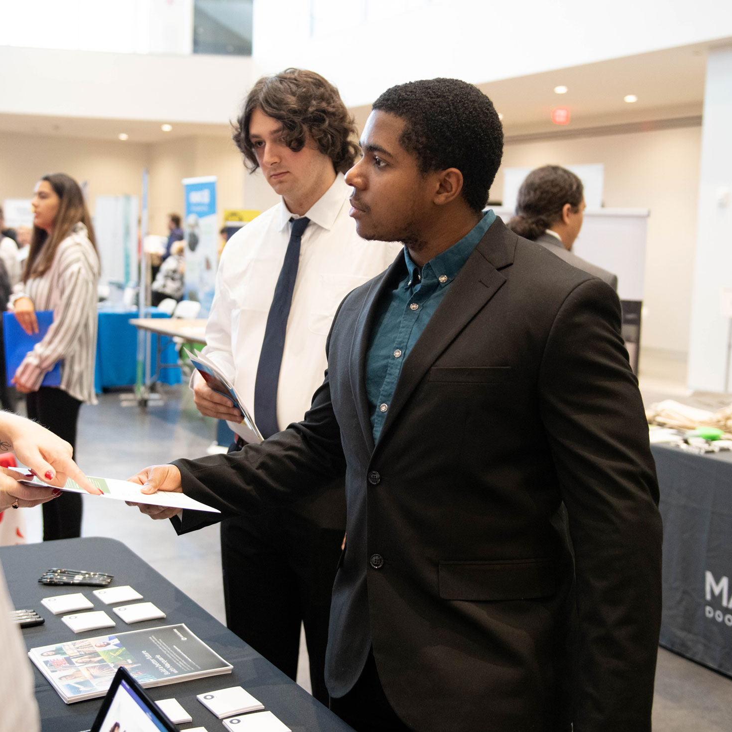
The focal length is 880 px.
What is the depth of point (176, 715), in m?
1.311
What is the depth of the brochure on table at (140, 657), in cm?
149.2
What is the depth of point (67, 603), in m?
1.743
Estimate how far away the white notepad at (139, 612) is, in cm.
170.4
